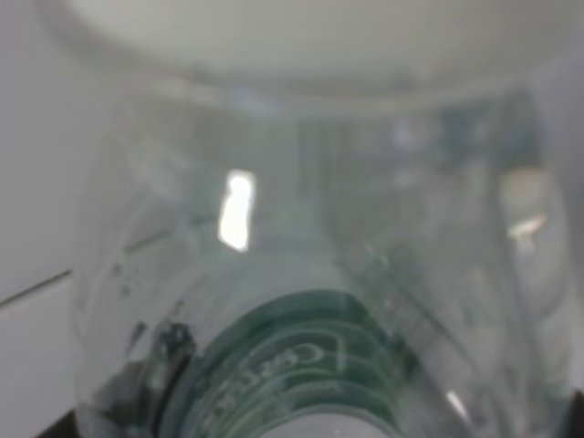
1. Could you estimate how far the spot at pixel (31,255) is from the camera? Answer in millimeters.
247 millimeters.
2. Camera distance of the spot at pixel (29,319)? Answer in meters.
0.248 meters.
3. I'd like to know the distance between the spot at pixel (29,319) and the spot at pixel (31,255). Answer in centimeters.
2.9 centimeters.
